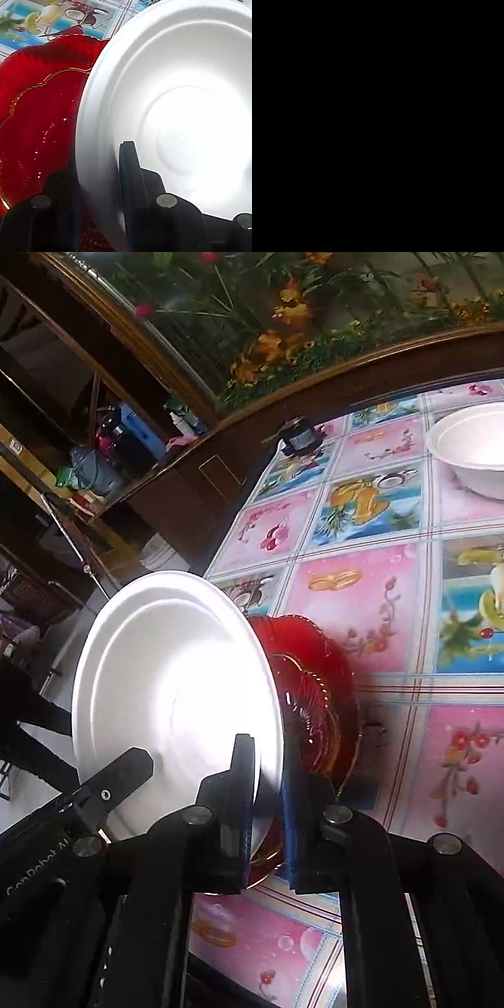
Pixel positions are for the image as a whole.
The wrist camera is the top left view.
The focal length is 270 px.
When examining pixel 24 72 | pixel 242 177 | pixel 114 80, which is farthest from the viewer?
pixel 24 72

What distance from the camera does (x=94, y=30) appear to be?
0.985ft

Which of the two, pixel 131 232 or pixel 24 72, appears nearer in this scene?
pixel 131 232

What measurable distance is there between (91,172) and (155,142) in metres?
0.06

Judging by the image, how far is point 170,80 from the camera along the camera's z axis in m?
0.14

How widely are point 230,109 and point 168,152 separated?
47 millimetres

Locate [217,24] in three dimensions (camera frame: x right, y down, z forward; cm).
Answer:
(4.7, -4.9, 12.1)

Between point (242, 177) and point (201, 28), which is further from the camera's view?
point (242, 177)

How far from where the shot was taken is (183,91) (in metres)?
0.15

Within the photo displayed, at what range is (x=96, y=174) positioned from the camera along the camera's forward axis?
0.325 ft

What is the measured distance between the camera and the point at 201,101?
0.15 m

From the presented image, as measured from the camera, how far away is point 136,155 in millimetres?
108

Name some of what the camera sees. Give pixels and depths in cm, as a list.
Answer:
- white foam plate [201, 100]: 15.2 cm

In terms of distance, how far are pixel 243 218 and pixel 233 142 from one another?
8.6 centimetres

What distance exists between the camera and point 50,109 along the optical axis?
0.21 meters

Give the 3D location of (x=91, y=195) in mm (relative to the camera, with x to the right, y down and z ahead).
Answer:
(-13, 27, 100)

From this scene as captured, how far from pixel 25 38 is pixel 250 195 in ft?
0.85

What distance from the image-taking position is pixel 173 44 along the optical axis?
125 millimetres
